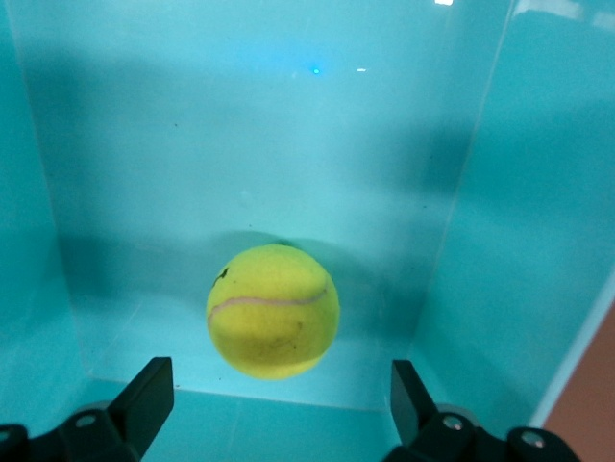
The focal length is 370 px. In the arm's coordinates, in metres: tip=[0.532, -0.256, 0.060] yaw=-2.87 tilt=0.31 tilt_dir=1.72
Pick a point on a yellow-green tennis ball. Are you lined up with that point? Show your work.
Yellow-green tennis ball: at (272, 302)
Spot straight below the gripper: (287, 353)
Error right in the picture ≈ -0.007 m
Error up in the picture ≈ 0.023 m
Picture right, in the arm's axes = (cos(yaw), sin(yaw)) = (cos(-2.87), sin(-2.87)) = (-0.963, -0.268)
Picture up, in the arm's axes = (-sin(yaw), cos(yaw)) = (0.268, -0.963)
Move = error right × picture right + error up × picture up = -0.007 × (-0.963, -0.268) + 0.023 × (0.268, -0.963) = (0.013, -0.020) m
Target = tip + move = (0.532, -0.256) + (0.013, -0.020) = (0.545, -0.276) m
Length of the move = √(0.013² + (-0.020)²) = 0.024 m
Lined up (within 0.02 m)? 0.024 ≥ 0.02, so no
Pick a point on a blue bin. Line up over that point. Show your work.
Blue bin: at (424, 143)
Spot straight below the gripper: (287, 353)
Error right in the picture ≈ 0.065 m
Error up in the picture ≈ 0.086 m
Picture right, in the arm's axes = (cos(yaw), sin(yaw)) = (cos(-2.87), sin(-2.87)) = (-0.963, -0.268)
Picture up, in the arm's axes = (-sin(yaw), cos(yaw)) = (0.268, -0.963)
Move = error right × picture right + error up × picture up = 0.065 × (-0.963, -0.268) + 0.086 × (0.268, -0.963) = (-0.040, -0.100) m
Target = tip + move = (0.532, -0.256) + (-0.040, -0.100) = (0.492, -0.356) m
Length of the move = √((-0.040)² + (-0.100)²) = 0.108 m
Lined up to begin with (within 0.02 m)? 0.108 ≥ 0.02, so no
